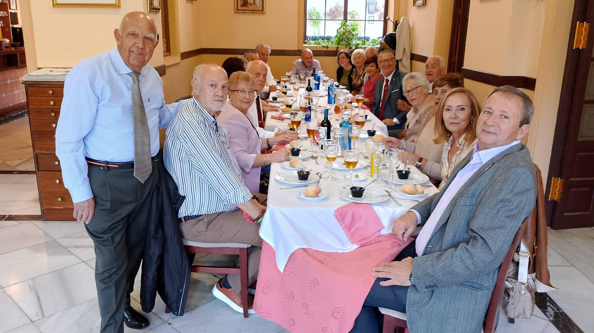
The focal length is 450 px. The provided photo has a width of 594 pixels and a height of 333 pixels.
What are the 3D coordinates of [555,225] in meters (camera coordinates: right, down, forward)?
(2.21, 0.50, 3.86)

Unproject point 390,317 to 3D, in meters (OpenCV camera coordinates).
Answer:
(0.38, 0.62, 1.85)

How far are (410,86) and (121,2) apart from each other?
2.62m

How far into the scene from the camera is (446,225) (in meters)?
1.77

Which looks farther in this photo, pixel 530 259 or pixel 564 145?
pixel 564 145

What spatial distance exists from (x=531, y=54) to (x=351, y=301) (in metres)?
3.23

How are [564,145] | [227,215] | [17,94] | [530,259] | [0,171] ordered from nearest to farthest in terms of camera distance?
[530,259] < [227,215] < [564,145] < [0,171] < [17,94]

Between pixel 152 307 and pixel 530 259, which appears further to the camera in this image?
pixel 152 307

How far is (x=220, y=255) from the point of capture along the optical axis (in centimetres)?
333

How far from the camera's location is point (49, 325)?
251 centimetres

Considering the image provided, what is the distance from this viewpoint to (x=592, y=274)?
3090 millimetres

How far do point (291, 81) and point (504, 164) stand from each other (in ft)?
18.6

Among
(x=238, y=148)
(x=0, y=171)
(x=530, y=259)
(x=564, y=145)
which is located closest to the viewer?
(x=530, y=259)

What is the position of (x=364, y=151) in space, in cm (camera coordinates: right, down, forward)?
(46, -10, 308)

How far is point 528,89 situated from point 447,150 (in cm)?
189

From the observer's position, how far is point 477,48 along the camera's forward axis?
16.0 ft

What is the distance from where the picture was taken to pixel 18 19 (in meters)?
10.7

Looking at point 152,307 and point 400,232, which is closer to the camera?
point 400,232

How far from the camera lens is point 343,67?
7.77 meters

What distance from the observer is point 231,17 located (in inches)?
370

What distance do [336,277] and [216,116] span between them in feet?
5.19

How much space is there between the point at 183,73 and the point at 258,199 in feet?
17.9

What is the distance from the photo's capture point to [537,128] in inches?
150
